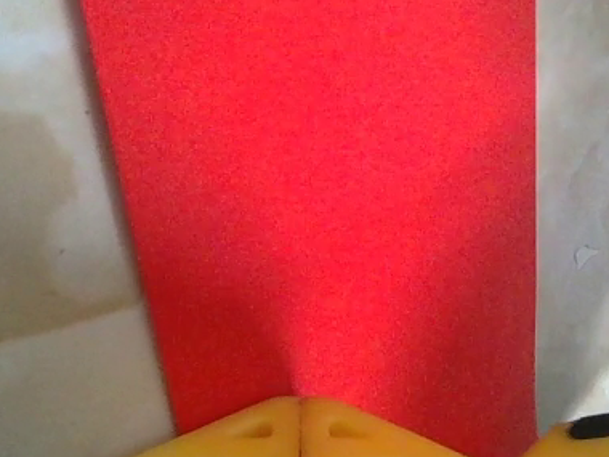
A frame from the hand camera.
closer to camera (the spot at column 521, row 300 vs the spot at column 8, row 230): the spot at column 8, row 230
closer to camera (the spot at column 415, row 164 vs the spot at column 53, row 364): the spot at column 53, row 364
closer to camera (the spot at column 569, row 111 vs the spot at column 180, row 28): the spot at column 180, row 28
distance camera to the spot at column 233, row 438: 79 millimetres
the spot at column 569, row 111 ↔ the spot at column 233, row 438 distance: 112 millimetres
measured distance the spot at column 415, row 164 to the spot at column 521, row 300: 57 millimetres
